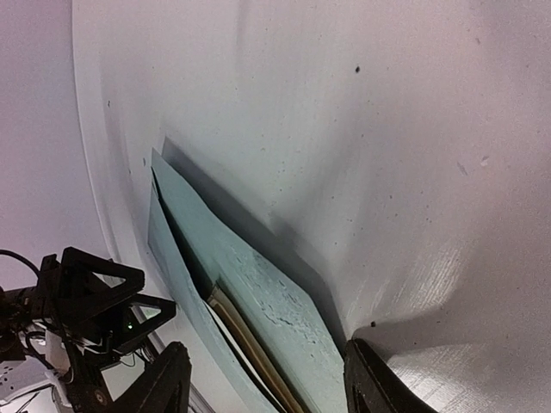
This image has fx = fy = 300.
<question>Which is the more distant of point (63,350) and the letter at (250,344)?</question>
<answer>Point (63,350) is farther.</answer>
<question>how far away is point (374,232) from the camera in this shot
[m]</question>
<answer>0.076 metres, roughly.</answer>
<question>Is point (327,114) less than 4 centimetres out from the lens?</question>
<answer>No</answer>
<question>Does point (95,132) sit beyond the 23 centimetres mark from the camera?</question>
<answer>Yes</answer>
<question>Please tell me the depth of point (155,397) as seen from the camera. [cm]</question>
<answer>Approximately 6.1 centimetres.</answer>
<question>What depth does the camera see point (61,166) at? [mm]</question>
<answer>Close to 471 millimetres.</answer>
